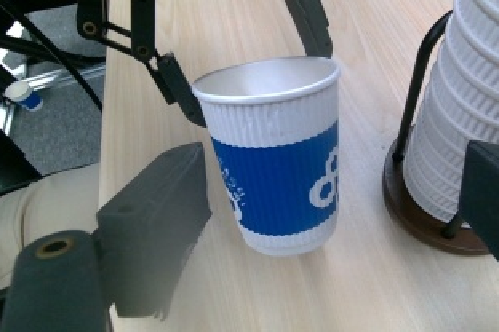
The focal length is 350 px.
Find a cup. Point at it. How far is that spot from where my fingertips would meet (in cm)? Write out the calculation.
Where the fingertips would meet: pixel (330, 160), depth ≈ 11.2 cm
Cup: pixel (269, 99), depth ≈ 13.8 cm
Ahead = object depth − fingertip depth = 13.8 − 11.2 = 2.6 cm
Right of the fingertips ≈ -2.2 cm
Down from the fingertips ≈ -2.3 cm
Total distance = √(ahead² + right² + down²) = √(2.6² + (-2.2)² + (-2.3)²) = 4.1 cm
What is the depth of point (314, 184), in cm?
16.5
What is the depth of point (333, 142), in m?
0.17
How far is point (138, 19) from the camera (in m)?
0.16
